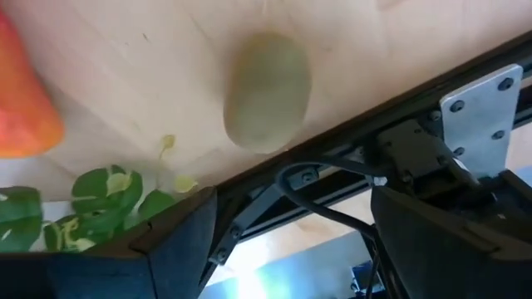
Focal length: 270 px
Prompt: Turning the photo 90 degrees so its right edge becomes the bottom, would the long red-orange fruit at pixel x=32, y=131 be below or above the gripper?
Response: above

Prompt: If a zoomed-in crop is centered on the long red-orange fruit at pixel x=32, y=131 and I want it on the pale round fruit at pixel x=267, y=100 instead, which way do I slide the crop, right or left?
Response: right

